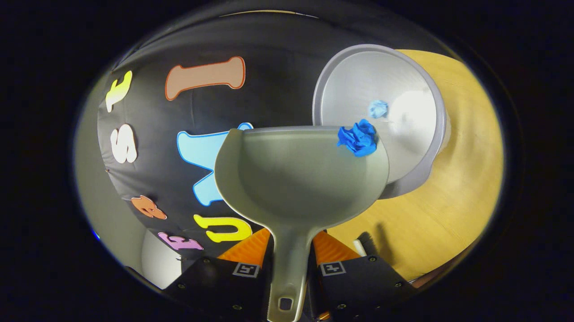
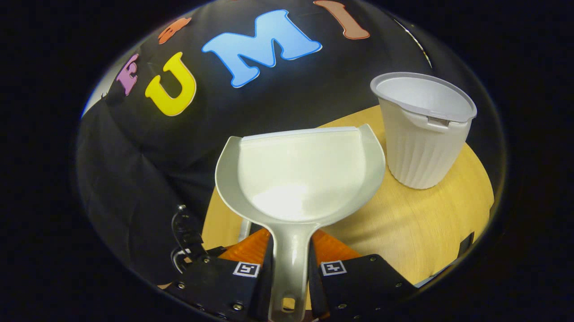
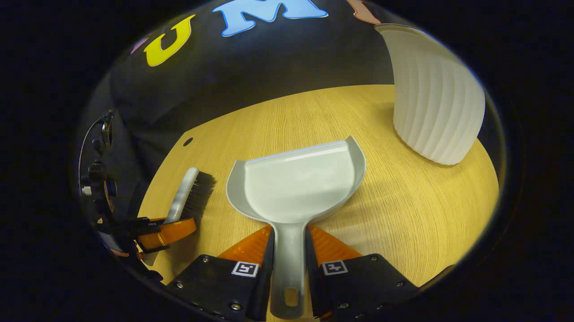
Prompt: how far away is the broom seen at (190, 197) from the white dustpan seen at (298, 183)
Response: 203 mm

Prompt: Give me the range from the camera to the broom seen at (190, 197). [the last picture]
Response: 218 mm

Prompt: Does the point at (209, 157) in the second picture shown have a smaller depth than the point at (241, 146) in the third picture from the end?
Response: No

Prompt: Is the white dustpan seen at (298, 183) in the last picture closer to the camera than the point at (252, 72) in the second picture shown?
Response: Yes

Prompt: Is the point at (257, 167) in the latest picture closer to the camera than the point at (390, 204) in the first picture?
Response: Yes

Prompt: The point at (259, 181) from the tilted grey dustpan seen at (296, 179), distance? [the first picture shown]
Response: 44 mm

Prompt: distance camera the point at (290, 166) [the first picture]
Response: 173 mm

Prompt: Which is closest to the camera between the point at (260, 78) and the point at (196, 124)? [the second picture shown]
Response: The point at (260, 78)

